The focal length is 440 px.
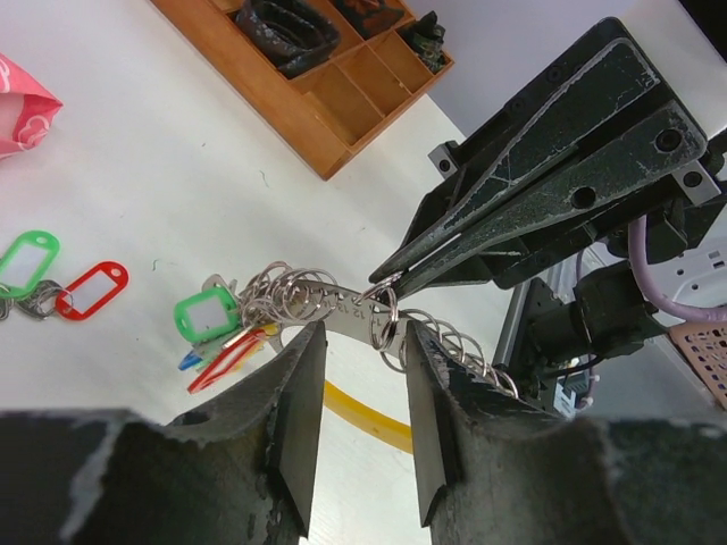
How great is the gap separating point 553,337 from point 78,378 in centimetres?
45.9

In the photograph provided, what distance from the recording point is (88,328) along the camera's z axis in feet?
0.888

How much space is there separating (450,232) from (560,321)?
404 mm

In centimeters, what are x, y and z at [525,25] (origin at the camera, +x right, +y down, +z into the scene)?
(21.8, -34.7, 61.9)

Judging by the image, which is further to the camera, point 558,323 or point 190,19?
point 558,323

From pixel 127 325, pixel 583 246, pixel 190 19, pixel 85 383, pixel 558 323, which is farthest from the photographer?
pixel 558 323

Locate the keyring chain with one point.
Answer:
[298, 298]

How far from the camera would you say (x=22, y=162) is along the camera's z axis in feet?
0.946

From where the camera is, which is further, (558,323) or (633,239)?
(558,323)

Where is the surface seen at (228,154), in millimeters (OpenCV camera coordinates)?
(-127, -104, 395)

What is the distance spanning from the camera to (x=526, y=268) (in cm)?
20.7

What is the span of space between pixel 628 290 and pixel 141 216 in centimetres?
44.4

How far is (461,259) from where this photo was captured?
0.158 m

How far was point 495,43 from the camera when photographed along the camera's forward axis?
0.646 meters

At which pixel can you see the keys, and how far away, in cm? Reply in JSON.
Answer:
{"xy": [51, 284], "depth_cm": 26.7}

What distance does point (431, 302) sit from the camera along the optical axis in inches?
18.65

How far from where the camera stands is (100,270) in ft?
0.947

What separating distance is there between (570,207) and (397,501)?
283 mm

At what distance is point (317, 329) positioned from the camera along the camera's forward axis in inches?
5.23
